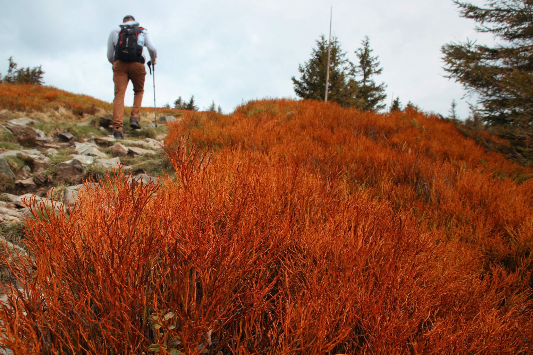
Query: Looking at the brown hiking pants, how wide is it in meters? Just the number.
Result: 0.43
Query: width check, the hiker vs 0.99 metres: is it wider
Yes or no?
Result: no
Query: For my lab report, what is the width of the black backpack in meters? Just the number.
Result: 0.35
